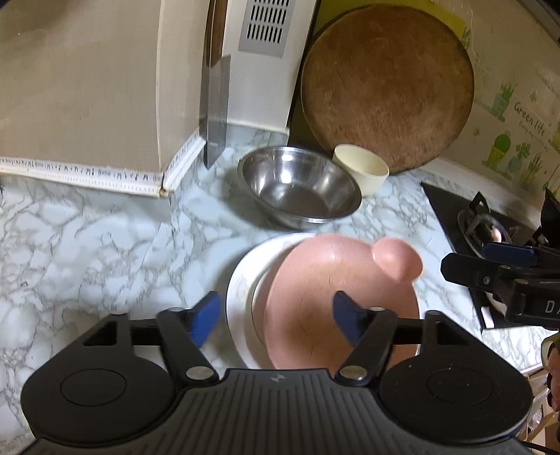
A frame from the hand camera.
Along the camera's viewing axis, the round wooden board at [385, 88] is 41.0 cm out.
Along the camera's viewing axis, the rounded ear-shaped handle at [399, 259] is 31.9 cm out.
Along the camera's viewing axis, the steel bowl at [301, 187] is 46.5 cm out.
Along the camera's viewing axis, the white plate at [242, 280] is 27.4 cm out.
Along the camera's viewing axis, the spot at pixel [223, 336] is 25.7 cm out.
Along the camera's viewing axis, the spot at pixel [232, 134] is 50.4 cm out.
